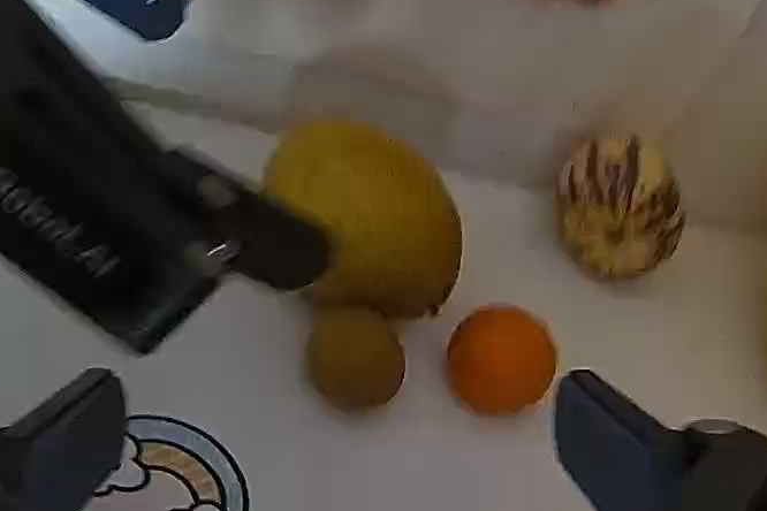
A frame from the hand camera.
Operator: If the photo were rotated a quarter turn counterclockwise, would the small orange fruit at (501, 352) end up nearer the top or bottom?
Robot: top
Operator: Would the small orange fruit at (501, 352) be cut away before the middle if you cropped the photo bit by bit from its left side?
Robot: no
